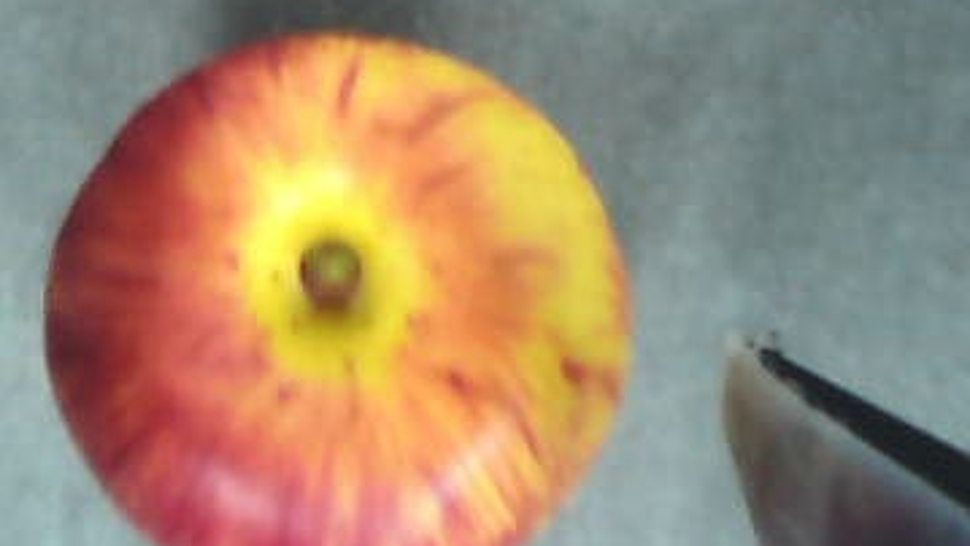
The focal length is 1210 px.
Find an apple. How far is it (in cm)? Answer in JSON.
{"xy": [336, 312], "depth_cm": 14.5}
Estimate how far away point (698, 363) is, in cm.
19.6
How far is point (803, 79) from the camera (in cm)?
20.0
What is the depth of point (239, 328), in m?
0.14
